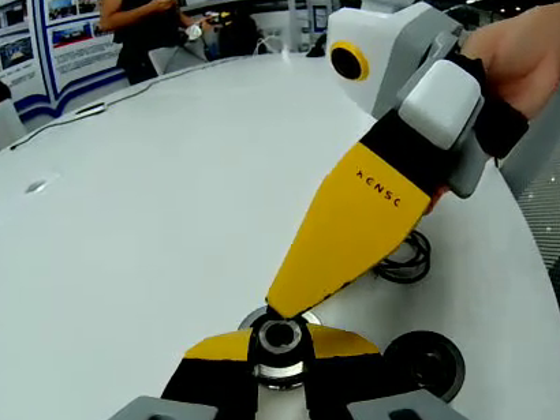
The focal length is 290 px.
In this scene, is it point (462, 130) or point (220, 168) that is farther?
point (220, 168)

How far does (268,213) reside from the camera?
0.237 meters

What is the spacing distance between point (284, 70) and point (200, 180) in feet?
2.488

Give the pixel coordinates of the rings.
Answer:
[413,262]

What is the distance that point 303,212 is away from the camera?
0.772 ft

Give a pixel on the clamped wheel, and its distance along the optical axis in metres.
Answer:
(280,353), 0.115 metres

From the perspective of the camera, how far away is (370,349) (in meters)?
0.087

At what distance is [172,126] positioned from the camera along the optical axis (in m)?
0.466

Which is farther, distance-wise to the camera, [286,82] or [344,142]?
[286,82]

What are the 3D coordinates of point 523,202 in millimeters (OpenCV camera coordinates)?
(278, -5, 245)

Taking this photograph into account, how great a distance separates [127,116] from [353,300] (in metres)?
0.638

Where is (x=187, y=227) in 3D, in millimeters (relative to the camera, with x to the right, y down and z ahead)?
(-75, 14, 228)

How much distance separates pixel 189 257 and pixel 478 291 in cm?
20.0

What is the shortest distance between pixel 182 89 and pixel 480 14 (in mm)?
6953

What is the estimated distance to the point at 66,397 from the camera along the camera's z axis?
102 millimetres

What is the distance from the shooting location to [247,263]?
19.1 centimetres

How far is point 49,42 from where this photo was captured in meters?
1.304

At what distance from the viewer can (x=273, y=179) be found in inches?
11.19

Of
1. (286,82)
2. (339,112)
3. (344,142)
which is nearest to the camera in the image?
(344,142)
